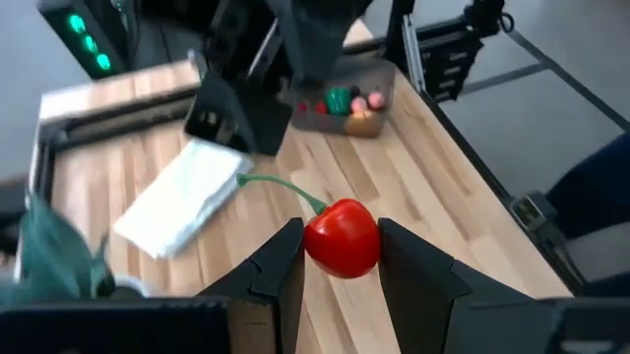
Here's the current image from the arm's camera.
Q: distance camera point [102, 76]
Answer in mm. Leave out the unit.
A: 1990
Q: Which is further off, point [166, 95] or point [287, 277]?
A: point [166, 95]
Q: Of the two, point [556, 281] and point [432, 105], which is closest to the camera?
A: point [556, 281]
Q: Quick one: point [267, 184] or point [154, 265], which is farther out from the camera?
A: point [267, 184]
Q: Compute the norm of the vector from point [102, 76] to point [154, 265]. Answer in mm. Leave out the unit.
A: 2016
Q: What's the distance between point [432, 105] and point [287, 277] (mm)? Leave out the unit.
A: 661
